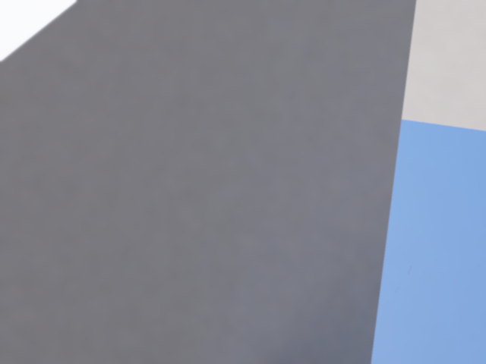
In this picture, how far from the camera is the point at (156, 267), in centimetres? Answer in JSON.
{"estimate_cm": 56.5}
Depth to the point at (288, 293), please. Measure in centimetres. Answer in JSON.
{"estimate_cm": 67.2}
depth from camera for the point at (67, 323)
Measure in centimetres. Answer in JSON.
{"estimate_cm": 53.6}
Can you tell me whether the point at (360, 363) or the point at (146, 88) is closer to the camera? Answer in JSON.
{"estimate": "point at (146, 88)"}
From this vantage point, how far off is the point at (381, 341), in centimetres? Answer in JSON.
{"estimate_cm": 96.8}
